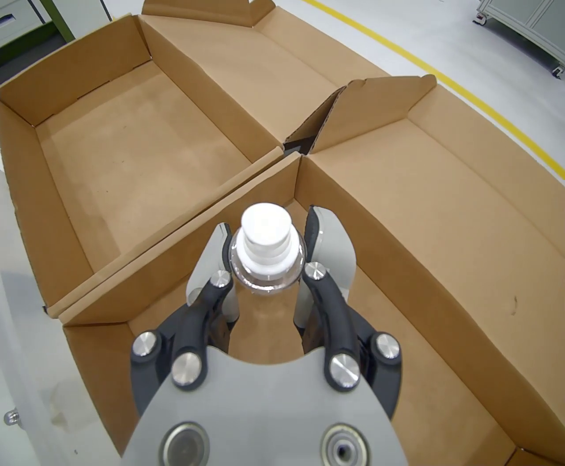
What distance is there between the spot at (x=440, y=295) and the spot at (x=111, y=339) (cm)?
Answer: 25.4 cm
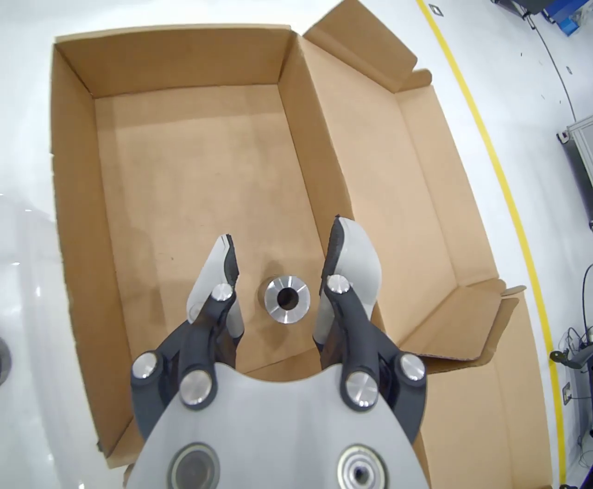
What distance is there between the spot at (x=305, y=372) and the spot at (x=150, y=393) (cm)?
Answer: 15.3 cm
